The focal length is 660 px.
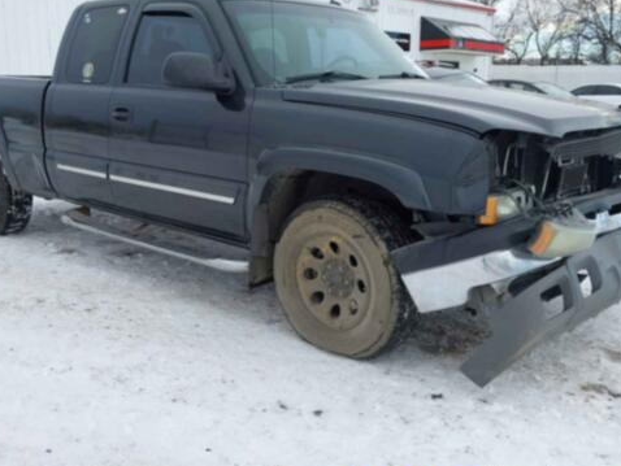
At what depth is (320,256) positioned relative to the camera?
137 inches

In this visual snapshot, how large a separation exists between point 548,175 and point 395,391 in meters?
1.28

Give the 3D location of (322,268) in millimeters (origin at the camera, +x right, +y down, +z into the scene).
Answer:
(64, 184, 3454)

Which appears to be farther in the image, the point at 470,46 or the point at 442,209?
the point at 470,46

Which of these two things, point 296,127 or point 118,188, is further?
point 118,188

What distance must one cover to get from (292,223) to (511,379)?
4.45 feet

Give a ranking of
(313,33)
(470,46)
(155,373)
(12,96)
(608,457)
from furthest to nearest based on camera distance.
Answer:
(470,46)
(12,96)
(313,33)
(155,373)
(608,457)

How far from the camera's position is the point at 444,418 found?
2.92 meters

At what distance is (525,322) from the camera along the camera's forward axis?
9.43 ft

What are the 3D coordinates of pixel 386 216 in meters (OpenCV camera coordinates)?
(0.38, -0.08, 3.27)

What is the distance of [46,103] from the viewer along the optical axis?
16.1ft

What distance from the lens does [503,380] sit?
327 centimetres

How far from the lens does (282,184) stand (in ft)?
11.7

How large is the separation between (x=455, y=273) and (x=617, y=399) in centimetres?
99

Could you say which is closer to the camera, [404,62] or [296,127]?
[296,127]

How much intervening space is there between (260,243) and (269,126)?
0.65 metres

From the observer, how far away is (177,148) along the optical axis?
3.97 metres

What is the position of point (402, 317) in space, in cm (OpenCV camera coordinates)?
(45, 41, 322)

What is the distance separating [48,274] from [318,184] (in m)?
2.34

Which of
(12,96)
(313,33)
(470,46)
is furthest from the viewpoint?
(470,46)

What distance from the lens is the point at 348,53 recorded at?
163 inches

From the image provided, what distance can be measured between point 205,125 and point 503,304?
1.94 meters

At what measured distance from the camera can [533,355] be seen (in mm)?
3546
